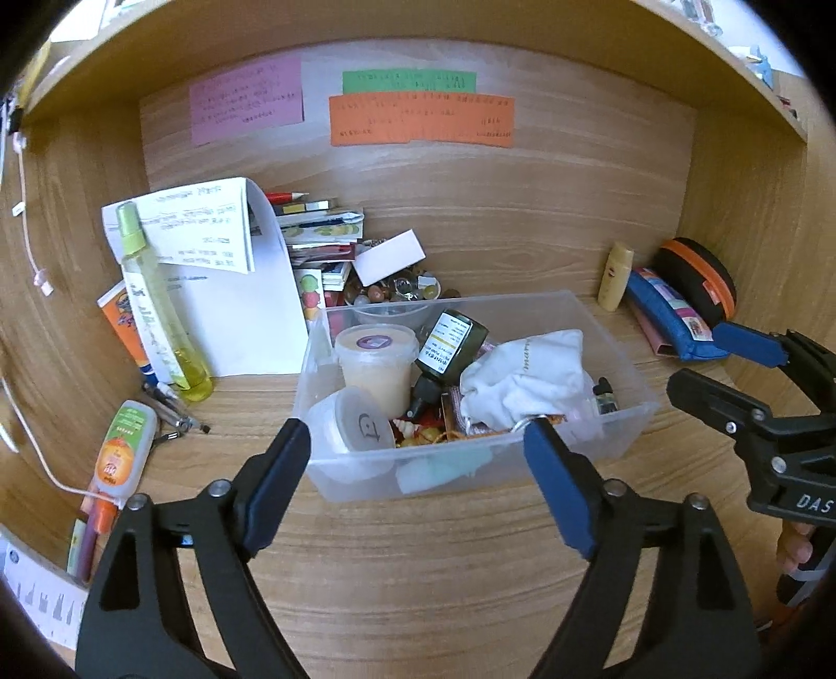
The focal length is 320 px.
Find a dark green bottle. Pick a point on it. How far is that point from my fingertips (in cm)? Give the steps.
Where the fingertips would meet: at (417, 421), depth ≈ 13.1 cm
Dark green bottle: at (454, 342), depth ≈ 24.6 cm
Forward = object depth − fingertip depth = 24.6 − 13.1 = 11.5 cm
Right of the fingertips ≈ 2.8 cm
Down from the fingertips ≈ -3.1 cm
Distance = √(forward² + right² + down²) = √(11.5² + 2.8² + (-3.1)²) = 12.2 cm
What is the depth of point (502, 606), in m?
0.149
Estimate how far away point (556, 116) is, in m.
0.293
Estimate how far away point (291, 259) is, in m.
0.264
